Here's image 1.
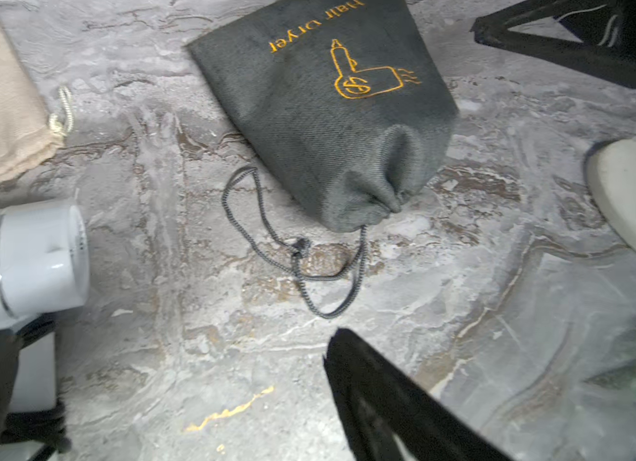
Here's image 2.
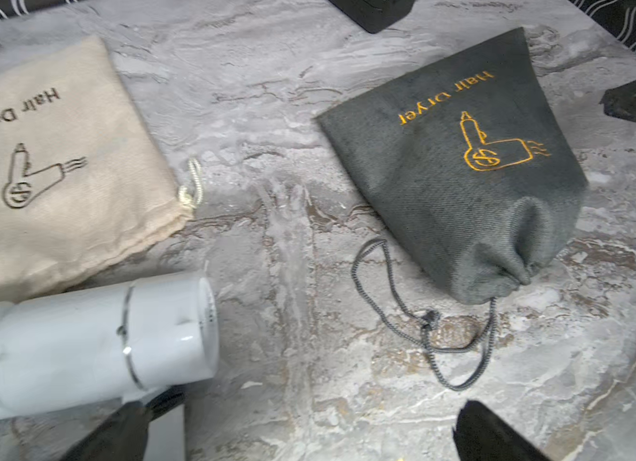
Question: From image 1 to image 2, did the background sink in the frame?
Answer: Yes.

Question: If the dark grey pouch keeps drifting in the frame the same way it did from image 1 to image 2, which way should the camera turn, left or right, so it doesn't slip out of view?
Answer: Right.

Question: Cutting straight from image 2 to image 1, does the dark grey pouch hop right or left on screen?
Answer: Left.

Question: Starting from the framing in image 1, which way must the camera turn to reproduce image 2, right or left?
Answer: Left.

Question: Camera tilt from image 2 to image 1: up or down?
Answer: Down.

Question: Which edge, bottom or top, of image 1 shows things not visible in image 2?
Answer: Bottom.

